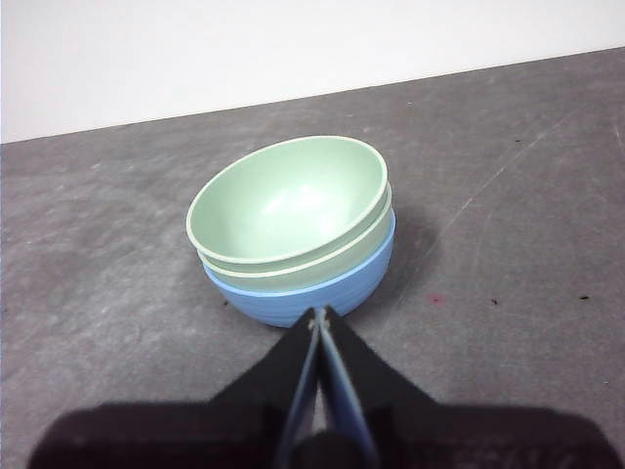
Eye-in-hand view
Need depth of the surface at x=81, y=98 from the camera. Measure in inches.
Around 33.2 in

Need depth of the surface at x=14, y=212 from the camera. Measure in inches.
Around 23.4 in

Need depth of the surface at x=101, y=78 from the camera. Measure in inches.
Around 32.0 in

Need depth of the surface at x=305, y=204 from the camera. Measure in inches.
Around 13.8 in

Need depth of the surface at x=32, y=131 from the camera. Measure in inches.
Around 35.7 in

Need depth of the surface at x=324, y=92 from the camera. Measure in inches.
Around 29.9 in

